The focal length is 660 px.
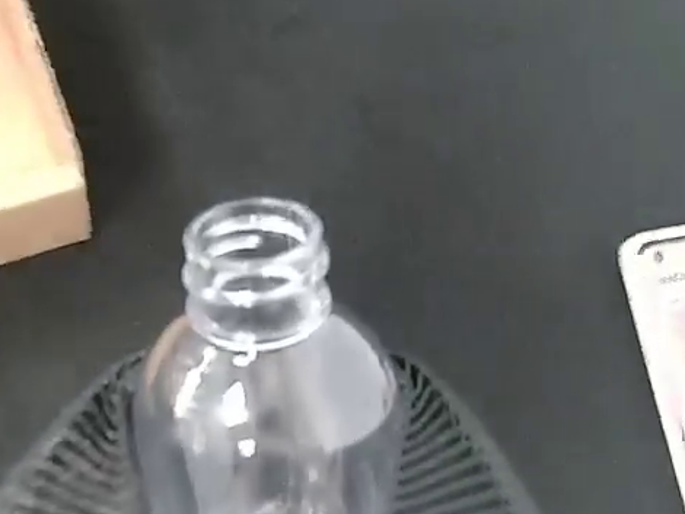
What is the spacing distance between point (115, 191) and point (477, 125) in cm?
14.2

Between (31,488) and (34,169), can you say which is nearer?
(31,488)

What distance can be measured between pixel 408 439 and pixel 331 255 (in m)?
0.14

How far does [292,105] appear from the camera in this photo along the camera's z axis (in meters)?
0.25

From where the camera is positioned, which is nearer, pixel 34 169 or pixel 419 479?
pixel 419 479

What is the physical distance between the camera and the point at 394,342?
9.47 inches

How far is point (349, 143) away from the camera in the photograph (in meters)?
0.25

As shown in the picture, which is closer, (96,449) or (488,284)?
(96,449)

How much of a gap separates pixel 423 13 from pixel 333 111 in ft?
0.20

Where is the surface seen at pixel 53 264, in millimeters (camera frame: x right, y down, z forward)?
(-96, 2, 214)

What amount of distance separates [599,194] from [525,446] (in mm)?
107

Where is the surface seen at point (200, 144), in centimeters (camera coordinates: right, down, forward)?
(-5.1, -4.0, 23.6)

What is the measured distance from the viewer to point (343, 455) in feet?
0.34

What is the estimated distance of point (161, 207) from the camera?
0.23 metres

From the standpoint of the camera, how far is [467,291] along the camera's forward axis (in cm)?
25.3

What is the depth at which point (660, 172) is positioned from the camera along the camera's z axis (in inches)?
11.35

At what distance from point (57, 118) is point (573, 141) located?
200 millimetres

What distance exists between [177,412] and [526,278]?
186mm

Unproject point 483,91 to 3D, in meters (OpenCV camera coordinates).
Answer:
(0.057, -0.067, 0.273)

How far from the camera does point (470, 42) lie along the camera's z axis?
27.7 centimetres

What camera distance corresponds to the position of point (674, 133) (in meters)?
0.29
